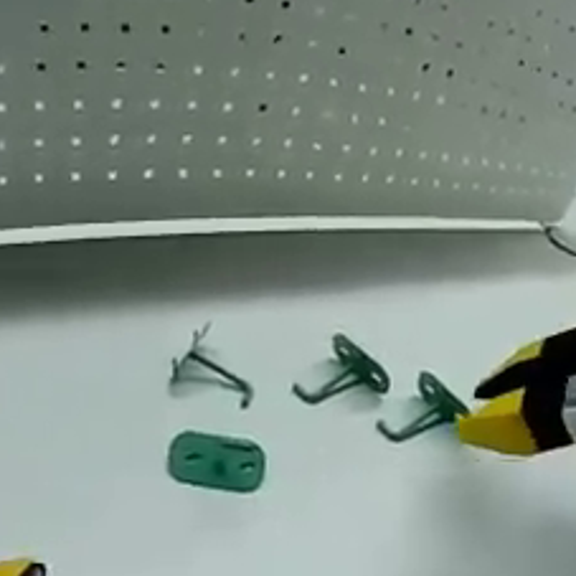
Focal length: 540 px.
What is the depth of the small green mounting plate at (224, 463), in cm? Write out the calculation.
Physical span ≈ 4.4 cm
Edges: (168, 455), (263, 469)
Span in pixels = √((263 - 168)² + (469 - 455)²) = 96 px
Distance = focal length × physical span / span in pixels = 540 × 4.4 / 96 = 24.8 cm
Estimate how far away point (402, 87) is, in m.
0.39
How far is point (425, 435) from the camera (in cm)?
29.1
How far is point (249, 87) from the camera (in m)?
0.34
